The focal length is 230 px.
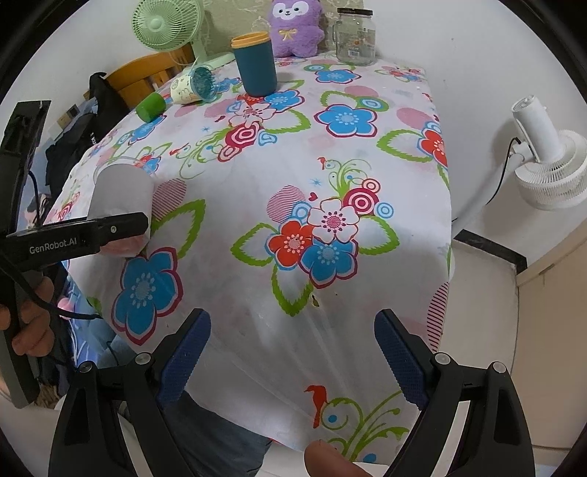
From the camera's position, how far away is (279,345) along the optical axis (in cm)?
14.0

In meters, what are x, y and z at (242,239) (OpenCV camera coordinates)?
(-0.040, -0.009, 0.179)

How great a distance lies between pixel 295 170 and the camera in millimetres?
207

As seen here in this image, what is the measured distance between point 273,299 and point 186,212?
0.406 ft

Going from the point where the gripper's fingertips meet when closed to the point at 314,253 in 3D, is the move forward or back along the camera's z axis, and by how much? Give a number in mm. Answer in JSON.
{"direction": "forward", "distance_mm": 36}

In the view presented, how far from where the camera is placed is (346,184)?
0.192 meters

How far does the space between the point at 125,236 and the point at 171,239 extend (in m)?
0.052

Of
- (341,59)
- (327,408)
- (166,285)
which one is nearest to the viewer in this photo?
(327,408)

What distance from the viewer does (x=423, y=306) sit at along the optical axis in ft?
0.451

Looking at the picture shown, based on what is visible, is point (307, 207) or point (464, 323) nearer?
point (307, 207)

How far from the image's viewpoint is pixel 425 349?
2.87 inches

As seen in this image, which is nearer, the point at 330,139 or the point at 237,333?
the point at 237,333

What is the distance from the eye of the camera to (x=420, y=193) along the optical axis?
0.590 feet

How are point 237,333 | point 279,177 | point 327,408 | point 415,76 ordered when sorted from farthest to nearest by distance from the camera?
point 415,76 → point 279,177 → point 237,333 → point 327,408

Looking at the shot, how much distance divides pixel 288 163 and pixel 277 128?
0.069 m

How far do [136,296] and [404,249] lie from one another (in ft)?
0.758

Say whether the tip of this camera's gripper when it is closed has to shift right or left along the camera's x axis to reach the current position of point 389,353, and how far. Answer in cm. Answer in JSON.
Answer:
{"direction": "right", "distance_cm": 4.4}

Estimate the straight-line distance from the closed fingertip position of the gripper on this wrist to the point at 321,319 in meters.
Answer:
0.025

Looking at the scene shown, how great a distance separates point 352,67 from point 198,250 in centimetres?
45.5

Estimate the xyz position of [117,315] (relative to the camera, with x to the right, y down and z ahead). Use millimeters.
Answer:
(-165, 61, 160)

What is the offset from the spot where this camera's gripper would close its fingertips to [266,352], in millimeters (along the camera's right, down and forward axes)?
(-18, 31, 9)

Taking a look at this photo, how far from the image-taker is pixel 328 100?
26.9 cm

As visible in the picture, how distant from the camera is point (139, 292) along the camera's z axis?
0.552 ft

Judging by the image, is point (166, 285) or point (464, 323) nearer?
point (166, 285)

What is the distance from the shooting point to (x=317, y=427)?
0.111 m

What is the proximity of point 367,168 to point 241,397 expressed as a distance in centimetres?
21.9

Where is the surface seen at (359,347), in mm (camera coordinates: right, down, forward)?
(44, 62, 132)
